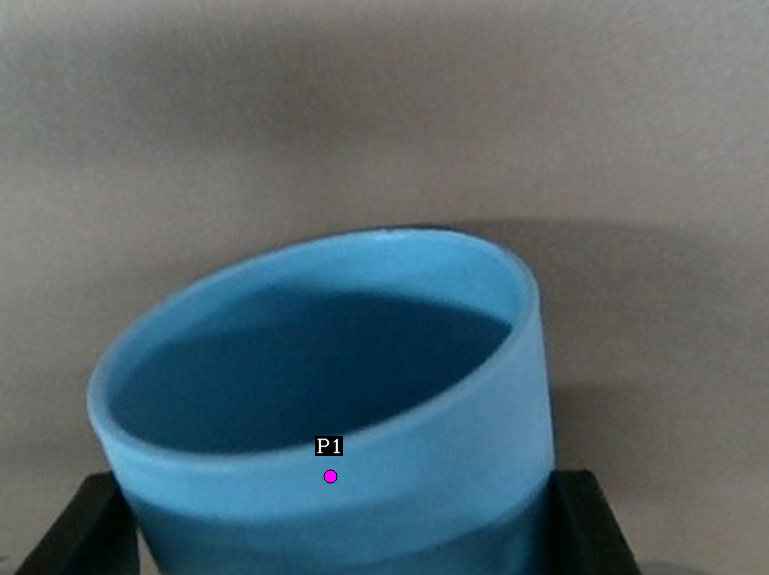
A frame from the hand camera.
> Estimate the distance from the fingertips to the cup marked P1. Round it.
Looks like 2 in.
